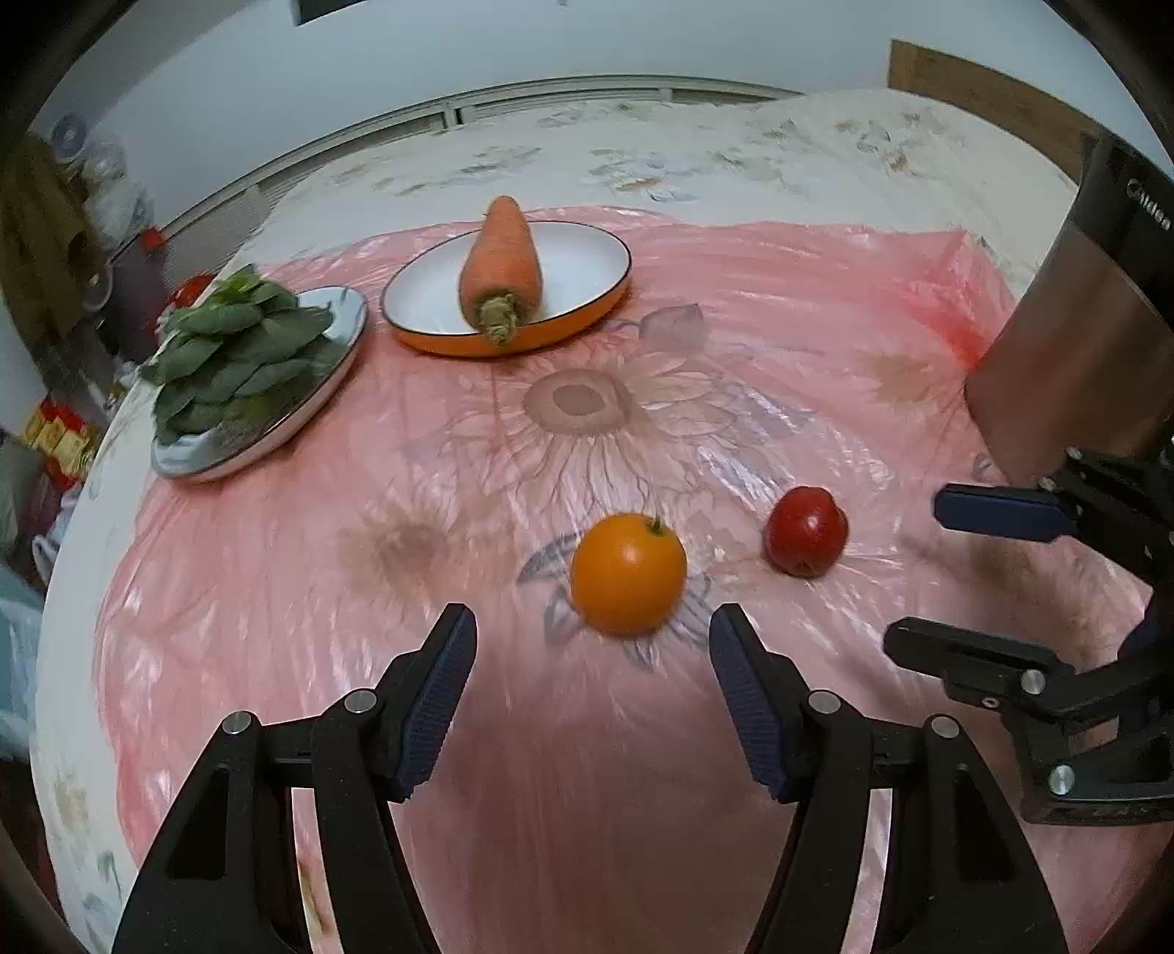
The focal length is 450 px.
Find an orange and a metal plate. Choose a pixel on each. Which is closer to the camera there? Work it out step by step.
Orange: at (628, 573), depth ≈ 13.8 cm
Metal plate: at (340, 346), depth ≈ 23.9 cm
Compare the depths: 13.8 < 23.9
Answer: orange
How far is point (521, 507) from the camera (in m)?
0.180
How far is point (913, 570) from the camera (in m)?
0.154
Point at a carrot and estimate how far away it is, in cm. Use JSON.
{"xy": [500, 265], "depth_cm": 22.3}
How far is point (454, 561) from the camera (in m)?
0.166
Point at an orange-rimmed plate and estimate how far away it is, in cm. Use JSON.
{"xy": [439, 342], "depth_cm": 23.3}
